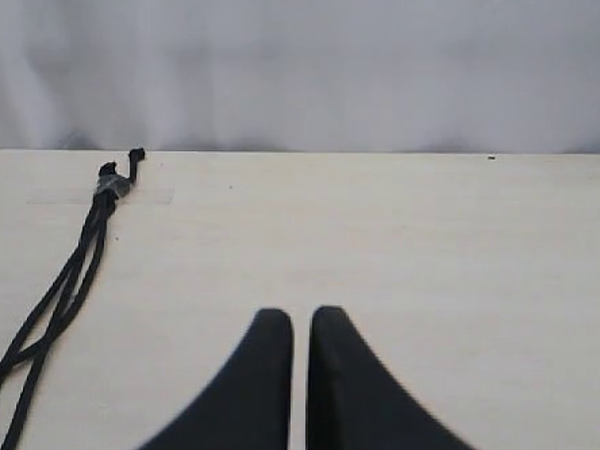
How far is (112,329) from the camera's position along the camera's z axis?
0.47 meters

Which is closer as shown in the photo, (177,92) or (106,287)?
(106,287)

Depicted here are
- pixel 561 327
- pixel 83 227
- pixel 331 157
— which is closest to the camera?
pixel 561 327

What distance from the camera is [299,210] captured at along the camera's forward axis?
627 millimetres

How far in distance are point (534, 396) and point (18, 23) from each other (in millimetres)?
626

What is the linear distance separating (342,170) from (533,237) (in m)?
0.21

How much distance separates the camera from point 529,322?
473 millimetres

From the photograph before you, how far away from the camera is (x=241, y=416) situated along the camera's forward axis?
7.9cm

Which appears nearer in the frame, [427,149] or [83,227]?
[83,227]

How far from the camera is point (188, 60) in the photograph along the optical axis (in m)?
0.71

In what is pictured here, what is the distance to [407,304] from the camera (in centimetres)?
49.2

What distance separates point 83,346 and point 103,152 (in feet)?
1.18

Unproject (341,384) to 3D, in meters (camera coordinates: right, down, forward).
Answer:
(0.005, 0.021, 0.089)

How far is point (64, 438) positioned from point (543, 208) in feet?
1.47

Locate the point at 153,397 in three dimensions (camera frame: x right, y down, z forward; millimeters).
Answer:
(-90, 106, 414)

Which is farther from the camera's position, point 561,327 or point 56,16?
point 56,16

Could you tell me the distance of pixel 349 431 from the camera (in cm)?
7.7

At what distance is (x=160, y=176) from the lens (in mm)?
700

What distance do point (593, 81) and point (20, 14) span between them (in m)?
0.60

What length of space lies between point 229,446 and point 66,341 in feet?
1.39

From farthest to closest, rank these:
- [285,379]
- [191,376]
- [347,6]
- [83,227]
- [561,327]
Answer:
[347,6], [83,227], [561,327], [191,376], [285,379]

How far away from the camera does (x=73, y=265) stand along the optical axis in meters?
0.54

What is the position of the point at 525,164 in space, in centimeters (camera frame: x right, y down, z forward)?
(23.6, -6.4, 70.6)
